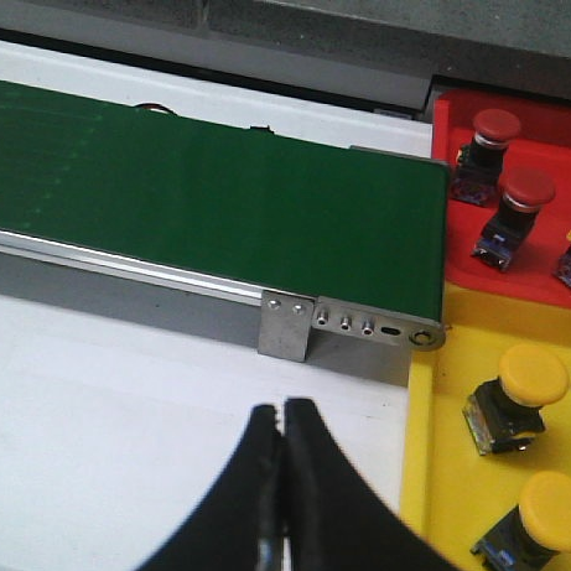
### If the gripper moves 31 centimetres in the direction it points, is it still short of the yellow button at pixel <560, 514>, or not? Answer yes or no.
No

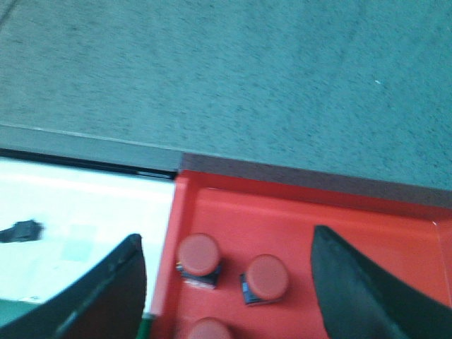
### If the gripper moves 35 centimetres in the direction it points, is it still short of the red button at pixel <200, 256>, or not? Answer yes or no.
No

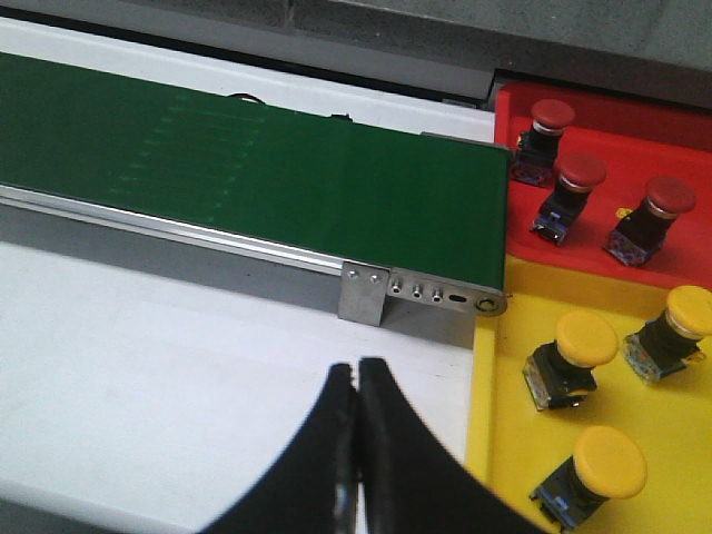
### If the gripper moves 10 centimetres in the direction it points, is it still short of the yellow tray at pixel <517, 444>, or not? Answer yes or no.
Yes

